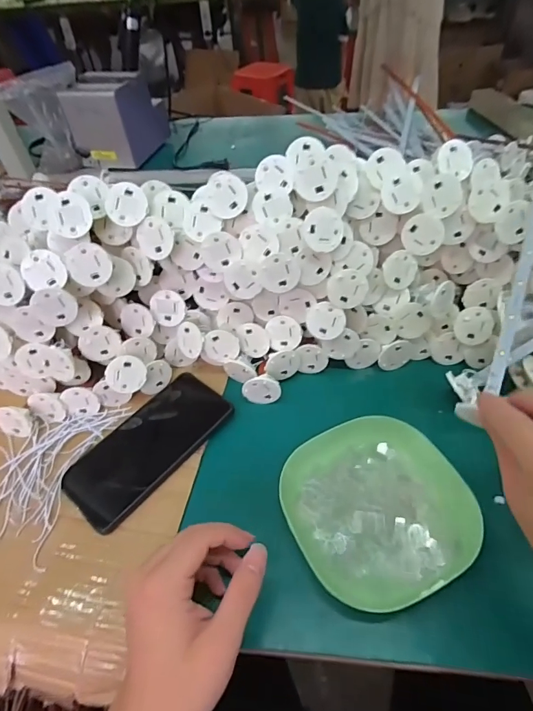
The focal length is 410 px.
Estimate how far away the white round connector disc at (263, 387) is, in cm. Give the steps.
Edge pixels: (241, 390), (281, 390)
True size ≈ 4.1 cm
Apparent size = 281 - 241 = 40 px
Depth = focal length × true size / apparent size = 410 × 4.1 / 40 = 42.0 cm
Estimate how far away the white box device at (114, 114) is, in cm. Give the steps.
Edge pixels: (66, 119), (168, 119)
True size ≈ 21.3 cm
Apparent size = 168 - 66 = 102 px
Depth = focal length × true size / apparent size = 410 × 21.3 / 102 = 85.6 cm
